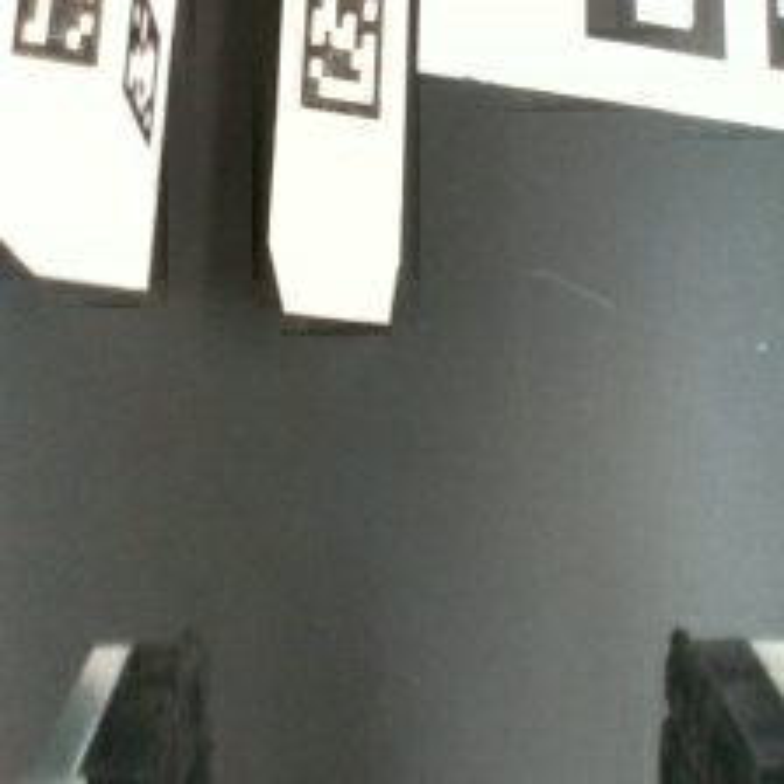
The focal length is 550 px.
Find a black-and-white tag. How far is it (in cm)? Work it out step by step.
Position in the image: (64, 40)
Edge pixels: (15, 33), (99, 33)
Size in the image = 99 − 15 = 84 px
Actual size ≈ 1.9 cm
Depth = focal length × actual size / size in the image = 550 × 1.9 / 84 = 12.4 cm
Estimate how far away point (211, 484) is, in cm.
15.1
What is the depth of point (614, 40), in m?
0.18
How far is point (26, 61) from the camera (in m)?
0.13
